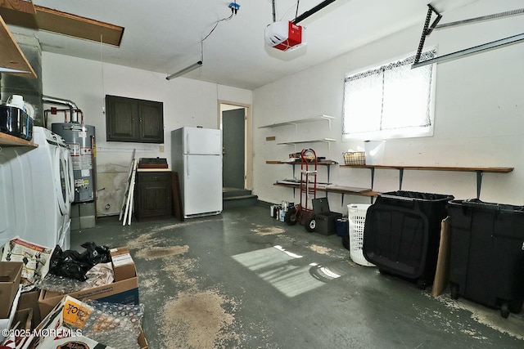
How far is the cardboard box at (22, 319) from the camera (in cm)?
138.3
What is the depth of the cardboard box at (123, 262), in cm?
171.2
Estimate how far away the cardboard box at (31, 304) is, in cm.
144.0
